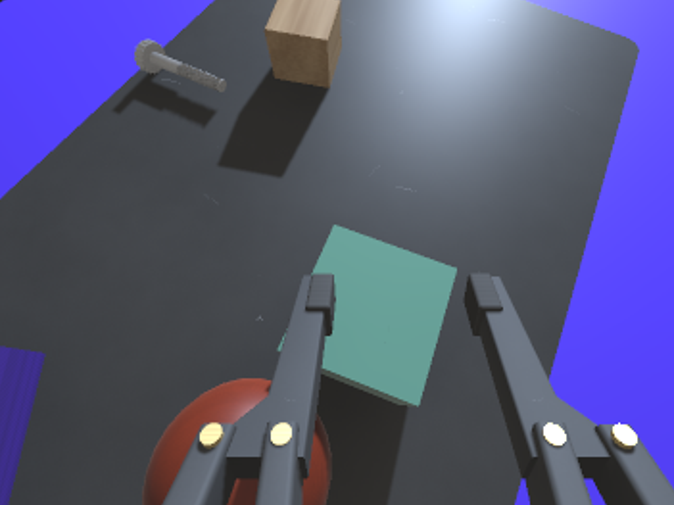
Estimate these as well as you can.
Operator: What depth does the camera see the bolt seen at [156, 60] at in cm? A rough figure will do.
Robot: Approximately 24 centimetres
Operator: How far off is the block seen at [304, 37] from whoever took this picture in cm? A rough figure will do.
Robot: Approximately 21 centimetres
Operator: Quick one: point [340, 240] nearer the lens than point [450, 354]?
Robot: Yes
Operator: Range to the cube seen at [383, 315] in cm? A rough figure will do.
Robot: Approximately 14 centimetres
